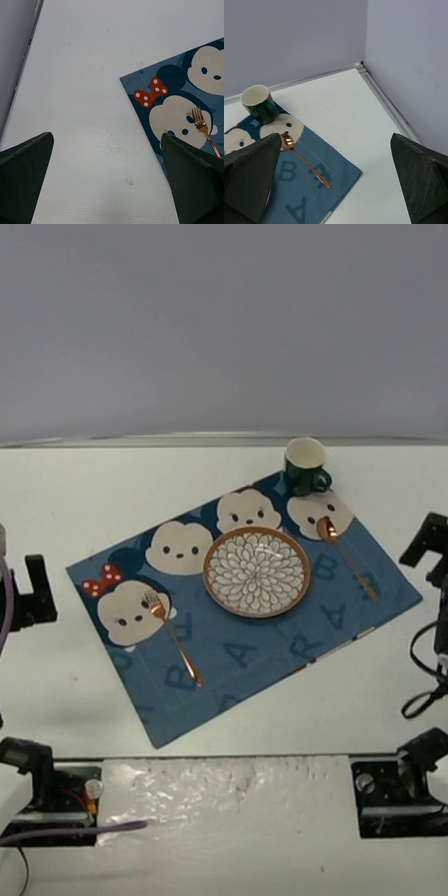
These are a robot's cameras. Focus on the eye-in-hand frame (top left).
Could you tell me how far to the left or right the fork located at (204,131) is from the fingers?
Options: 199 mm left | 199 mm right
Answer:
199 mm right
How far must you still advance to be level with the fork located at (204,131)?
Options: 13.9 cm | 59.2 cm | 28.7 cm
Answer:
13.9 cm
